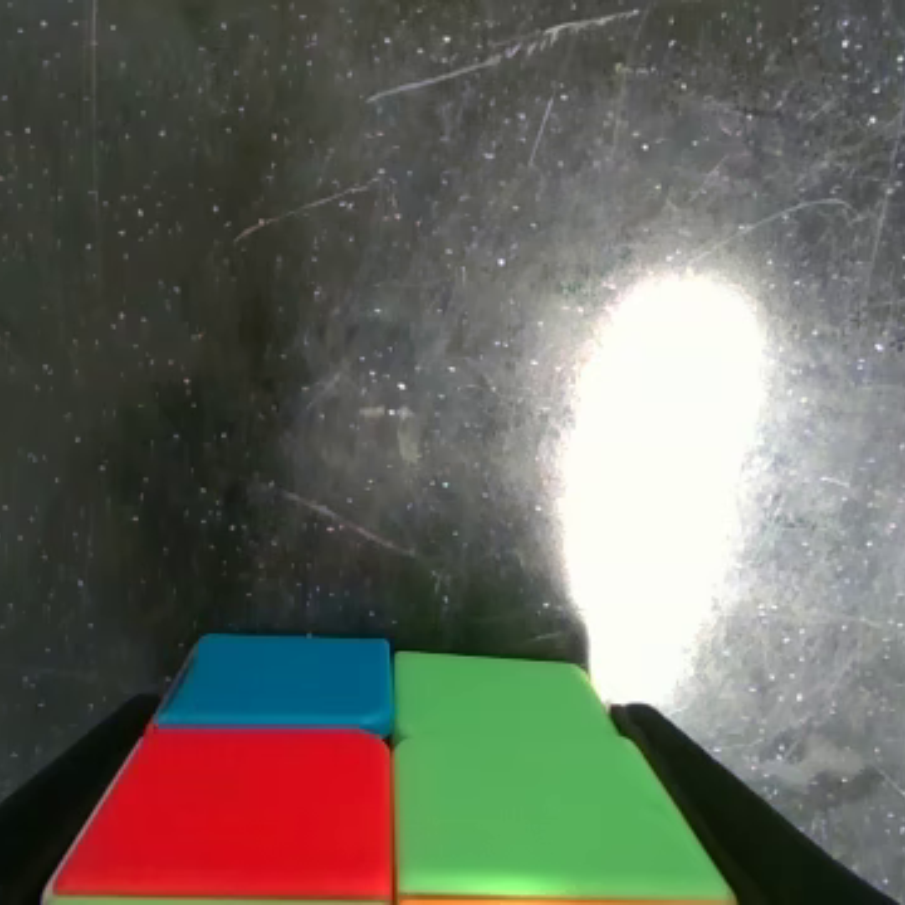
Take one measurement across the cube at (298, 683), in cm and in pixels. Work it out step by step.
True size ≈ 2.4 cm
Endpoints: (178, 678), (389, 688)
Size in pixels = √((389 − 178)² + (688 − 678)²) = 211 px
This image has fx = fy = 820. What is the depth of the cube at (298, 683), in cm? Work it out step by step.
Distance from the camera = focal length × true size ÷ size in pixels = 820 × 2.4 ÷ 211 = 9.3 cm
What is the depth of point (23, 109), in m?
0.100
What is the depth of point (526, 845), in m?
0.069
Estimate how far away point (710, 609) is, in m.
0.112
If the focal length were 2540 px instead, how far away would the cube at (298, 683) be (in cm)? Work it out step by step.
Distance from the camera = focal length × true size ÷ size in pixels = 2540 × 2.4 ÷ 211 = 28.9 cm
